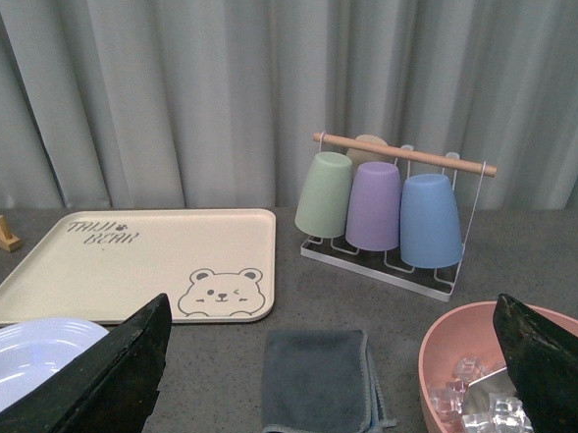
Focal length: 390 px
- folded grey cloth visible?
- Yes.
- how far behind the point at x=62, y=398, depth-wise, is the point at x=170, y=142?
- 633 mm behind.
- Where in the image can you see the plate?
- x=27, y=352
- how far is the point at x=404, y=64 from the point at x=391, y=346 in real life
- Close to 462 mm.
